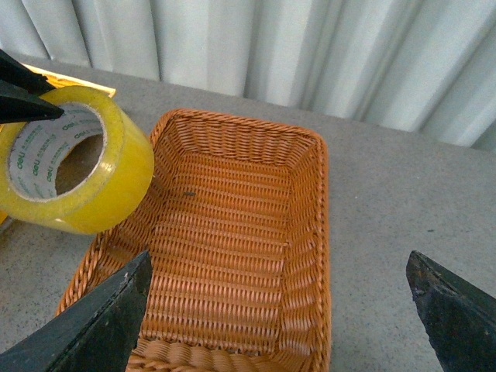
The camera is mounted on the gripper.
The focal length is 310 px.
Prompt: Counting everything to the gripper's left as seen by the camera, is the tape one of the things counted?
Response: yes

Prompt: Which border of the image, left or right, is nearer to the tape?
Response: left

